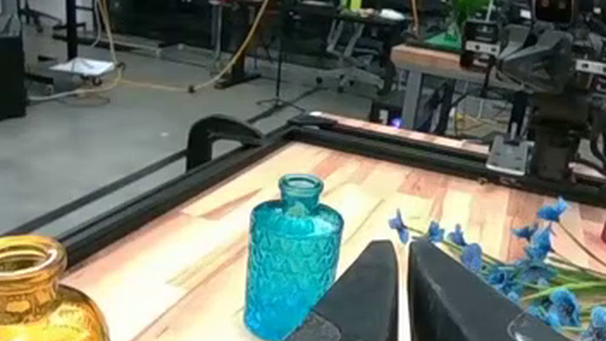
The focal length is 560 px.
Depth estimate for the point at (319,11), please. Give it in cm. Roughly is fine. 414
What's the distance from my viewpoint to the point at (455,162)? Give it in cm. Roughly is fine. 75
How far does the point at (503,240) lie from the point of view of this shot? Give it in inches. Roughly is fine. 22
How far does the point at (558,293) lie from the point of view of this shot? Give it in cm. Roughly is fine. 44
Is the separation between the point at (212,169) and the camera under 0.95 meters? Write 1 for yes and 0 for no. 1
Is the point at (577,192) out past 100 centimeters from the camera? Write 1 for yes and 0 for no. 0
